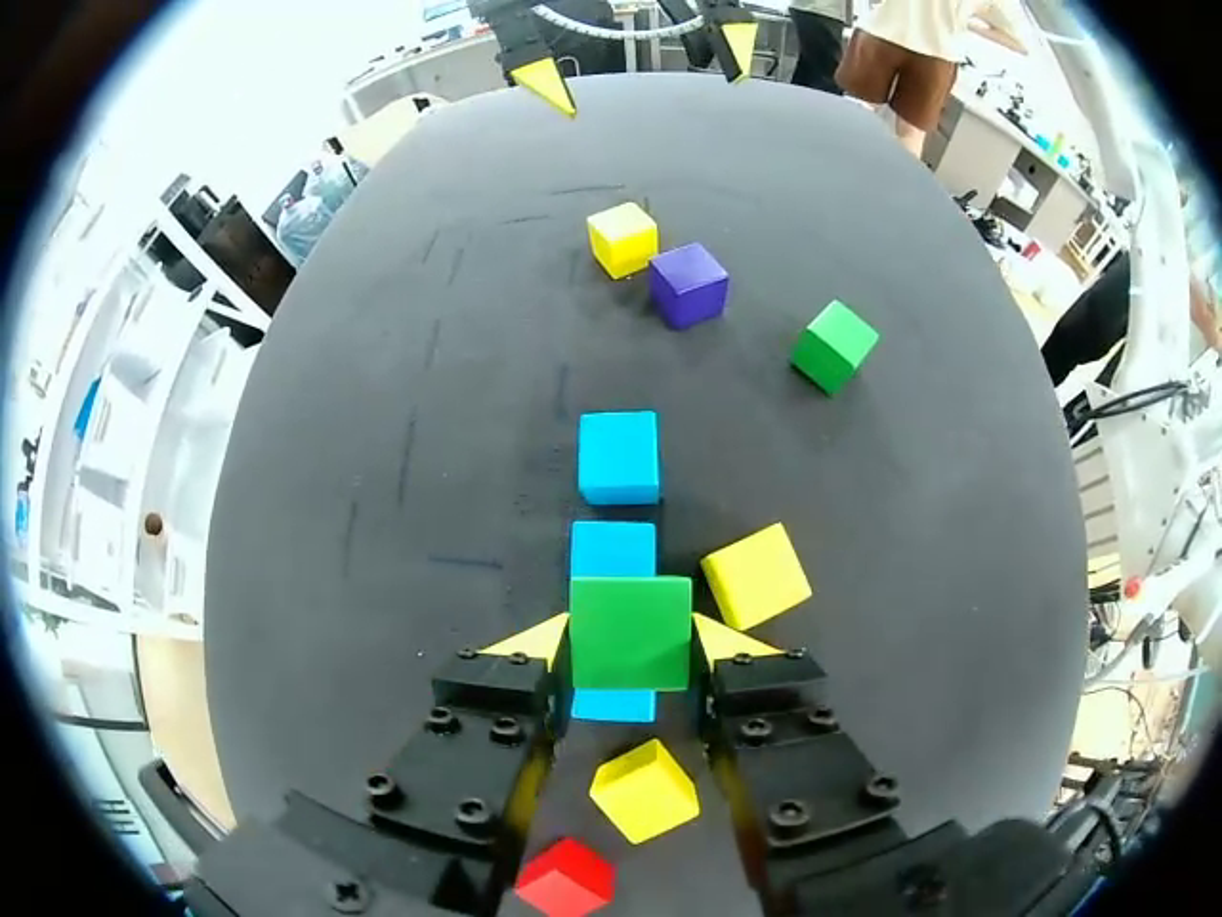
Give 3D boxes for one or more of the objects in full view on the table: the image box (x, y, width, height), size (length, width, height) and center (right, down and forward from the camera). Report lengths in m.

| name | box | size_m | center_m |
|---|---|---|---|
| blue cube | [579, 411, 82, 95] | [0.034, 0.030, 0.030] | [0.004, 0.003, 0.166] |
| purple cube | [649, 243, 78, 88] | [0.033, 0.032, 0.030] | [0.038, -0.088, 0.195] |

